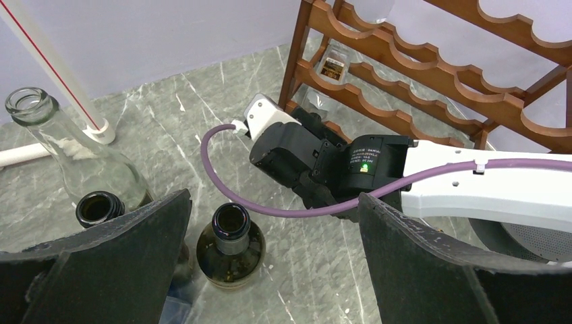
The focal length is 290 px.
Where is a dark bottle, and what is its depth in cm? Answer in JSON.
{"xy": [231, 246], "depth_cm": 23.6}
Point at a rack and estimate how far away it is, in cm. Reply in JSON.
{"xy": [499, 102], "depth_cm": 38.0}
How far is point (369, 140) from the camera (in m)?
0.30
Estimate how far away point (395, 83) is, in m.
0.68
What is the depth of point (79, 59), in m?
0.50
